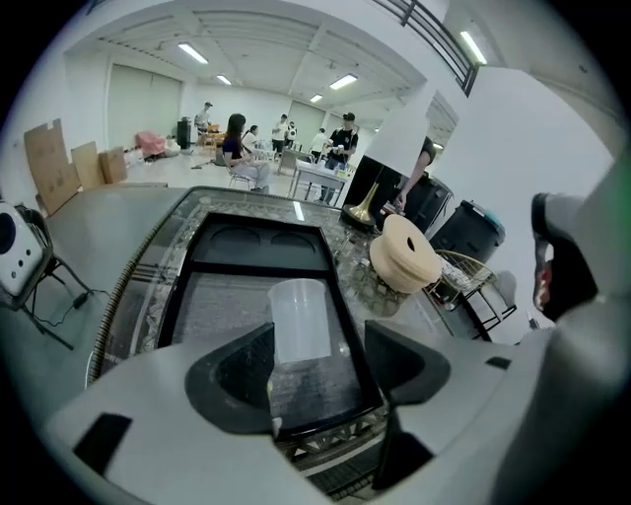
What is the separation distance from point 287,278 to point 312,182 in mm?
1967

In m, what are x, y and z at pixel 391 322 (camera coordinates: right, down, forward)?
(0.142, 0.134, 0.250)

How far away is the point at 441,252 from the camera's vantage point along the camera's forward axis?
109.7 cm

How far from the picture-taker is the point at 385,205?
5.015 feet

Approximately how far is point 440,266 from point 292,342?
13.42 inches

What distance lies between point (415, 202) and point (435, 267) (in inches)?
70.16

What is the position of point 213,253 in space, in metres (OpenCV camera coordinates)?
(-0.153, 0.003, 0.194)

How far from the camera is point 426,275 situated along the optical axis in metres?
0.25

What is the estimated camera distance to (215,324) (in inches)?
5.76

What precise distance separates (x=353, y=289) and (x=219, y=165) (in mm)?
4545

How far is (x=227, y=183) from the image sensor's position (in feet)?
8.29

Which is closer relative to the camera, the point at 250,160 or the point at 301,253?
the point at 301,253

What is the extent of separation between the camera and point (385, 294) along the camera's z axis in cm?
30.3

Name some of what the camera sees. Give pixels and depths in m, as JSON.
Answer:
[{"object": "cup", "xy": [301, 318], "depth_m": 0.147}, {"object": "tray", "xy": [222, 296], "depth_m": 0.173}]

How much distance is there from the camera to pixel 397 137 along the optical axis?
0.31m

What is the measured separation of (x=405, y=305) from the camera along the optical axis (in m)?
0.29

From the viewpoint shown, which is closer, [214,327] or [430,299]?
[214,327]

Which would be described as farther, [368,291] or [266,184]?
[266,184]
